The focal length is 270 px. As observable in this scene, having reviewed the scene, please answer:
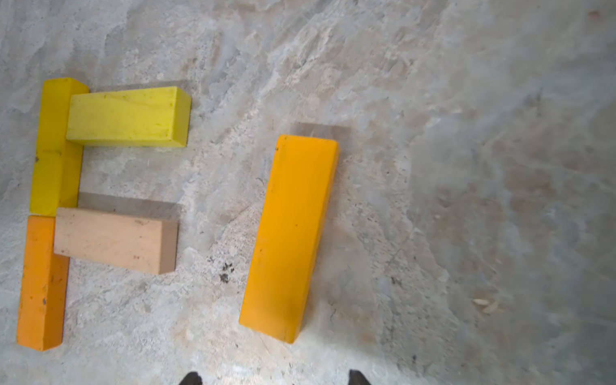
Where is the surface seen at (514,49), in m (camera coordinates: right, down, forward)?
(0.085, -0.055, 0.137)

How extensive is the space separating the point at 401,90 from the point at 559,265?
3.68 inches

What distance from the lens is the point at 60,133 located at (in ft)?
0.574

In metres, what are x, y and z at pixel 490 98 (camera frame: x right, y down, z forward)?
(0.077, -0.036, 0.136)

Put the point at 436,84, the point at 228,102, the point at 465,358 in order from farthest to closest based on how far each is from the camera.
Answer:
the point at 228,102 → the point at 436,84 → the point at 465,358

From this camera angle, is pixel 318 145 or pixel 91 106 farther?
pixel 91 106

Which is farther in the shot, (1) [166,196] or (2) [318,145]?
(1) [166,196]

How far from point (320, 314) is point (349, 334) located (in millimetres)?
16

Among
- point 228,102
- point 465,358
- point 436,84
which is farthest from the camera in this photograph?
point 228,102

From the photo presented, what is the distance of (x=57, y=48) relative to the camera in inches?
8.18

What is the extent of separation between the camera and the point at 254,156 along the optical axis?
0.513ft

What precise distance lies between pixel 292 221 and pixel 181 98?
0.098 metres

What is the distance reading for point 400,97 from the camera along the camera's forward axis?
0.144m

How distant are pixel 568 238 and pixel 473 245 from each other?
32mm

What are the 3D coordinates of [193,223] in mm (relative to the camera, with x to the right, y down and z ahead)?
(-71, 18, 159)

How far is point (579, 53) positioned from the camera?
0.132m

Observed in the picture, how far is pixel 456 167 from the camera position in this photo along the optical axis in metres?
0.134

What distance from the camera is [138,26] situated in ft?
0.622

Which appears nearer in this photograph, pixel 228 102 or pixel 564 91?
pixel 564 91

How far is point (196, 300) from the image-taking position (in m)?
0.151

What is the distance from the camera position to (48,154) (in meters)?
0.175

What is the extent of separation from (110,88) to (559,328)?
280 mm

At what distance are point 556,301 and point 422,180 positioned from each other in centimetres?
6.6
